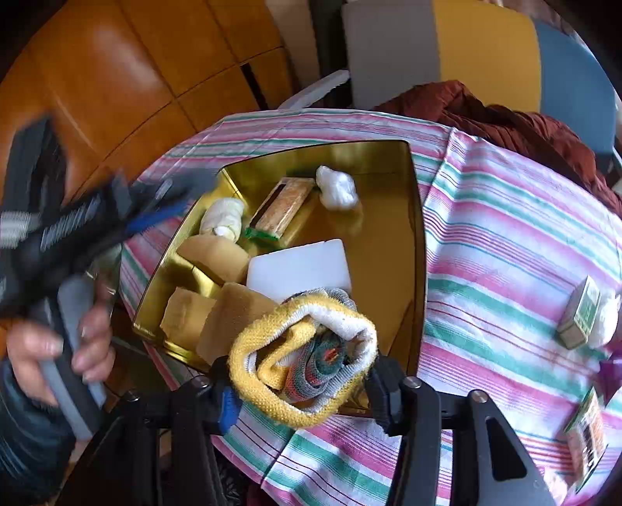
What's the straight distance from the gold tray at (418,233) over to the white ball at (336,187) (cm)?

11.3

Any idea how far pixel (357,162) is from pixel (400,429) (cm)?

29.1

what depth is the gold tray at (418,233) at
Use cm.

17.4

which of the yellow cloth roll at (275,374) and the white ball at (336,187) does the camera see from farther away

white ball

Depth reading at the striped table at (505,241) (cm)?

18.7

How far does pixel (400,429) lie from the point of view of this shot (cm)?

6.5

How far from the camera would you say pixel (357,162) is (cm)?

27.9

